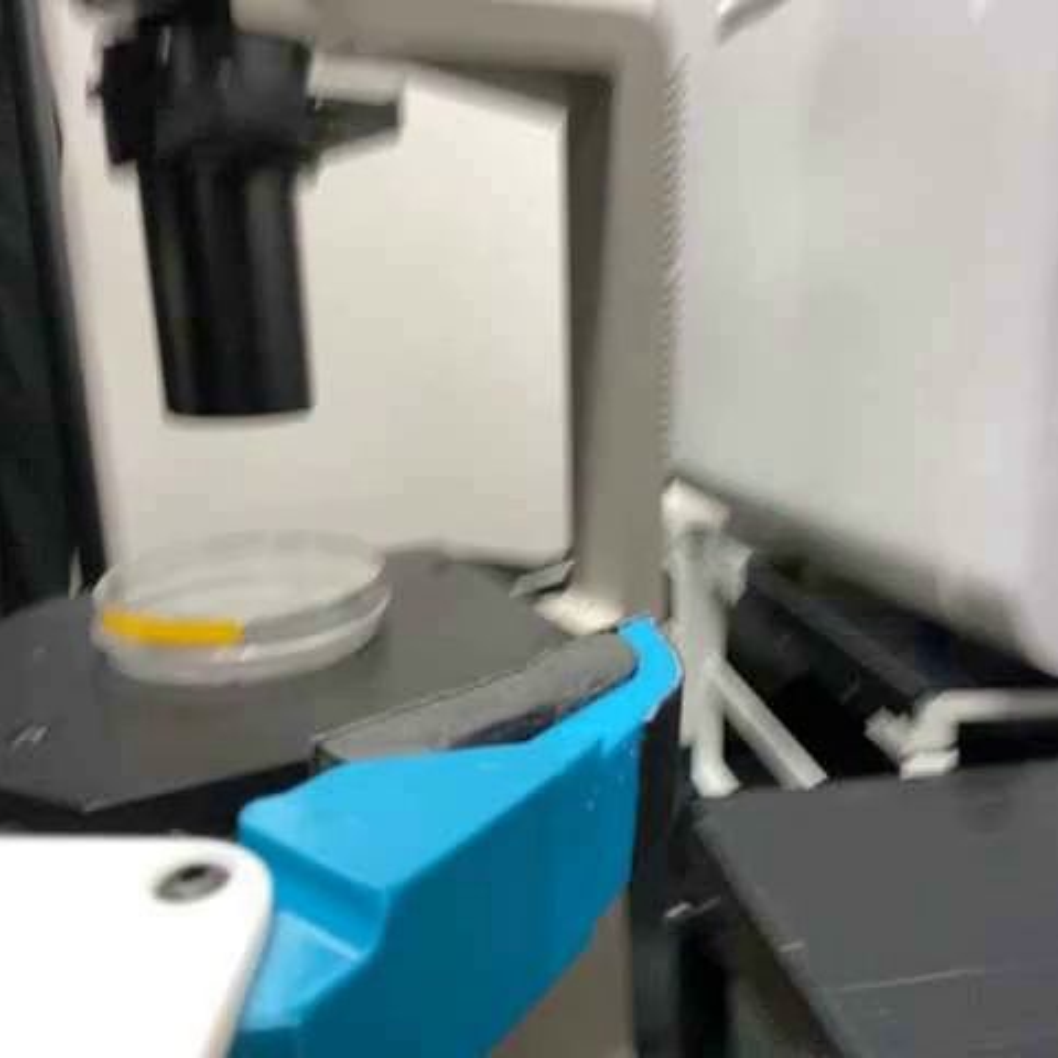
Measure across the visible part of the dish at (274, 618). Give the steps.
Physical size ≈ 9.0 cm
Edge pixels: (93, 609), (384, 609)
Size in the image = 384 − 93 = 291 px
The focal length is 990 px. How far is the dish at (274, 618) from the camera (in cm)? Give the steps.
Depth = focal length × physical size ÷ size in the image = 990 × 9.0 ÷ 291 = 30.6 cm
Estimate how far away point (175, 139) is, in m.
0.257
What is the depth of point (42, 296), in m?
0.978
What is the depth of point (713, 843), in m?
0.246
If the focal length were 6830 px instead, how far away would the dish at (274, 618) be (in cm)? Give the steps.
Depth = focal length × physical size ÷ size in the image = 6830 × 9.0 ÷ 291 = 211.2 cm
